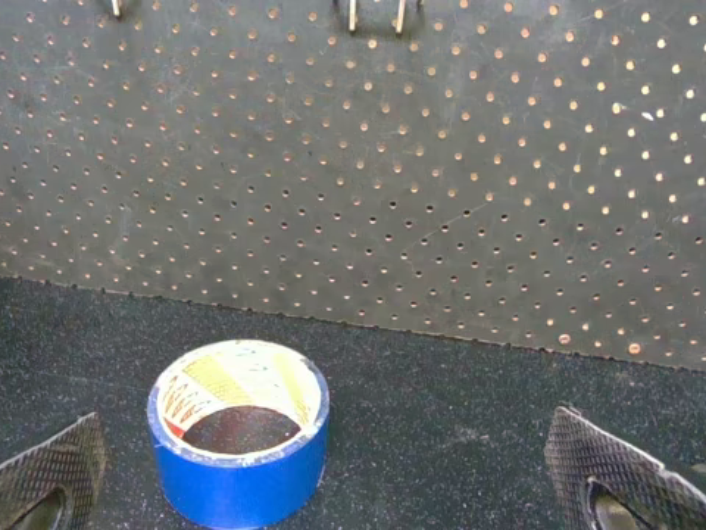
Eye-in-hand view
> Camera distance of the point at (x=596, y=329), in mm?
369 millimetres.
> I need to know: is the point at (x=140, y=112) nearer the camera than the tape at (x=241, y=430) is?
No.
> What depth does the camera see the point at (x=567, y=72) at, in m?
0.298 metres.
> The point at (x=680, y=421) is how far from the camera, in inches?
12.5 inches.
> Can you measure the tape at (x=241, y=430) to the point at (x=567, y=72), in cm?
28.8 centimetres.
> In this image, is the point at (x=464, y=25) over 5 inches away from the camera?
Yes.
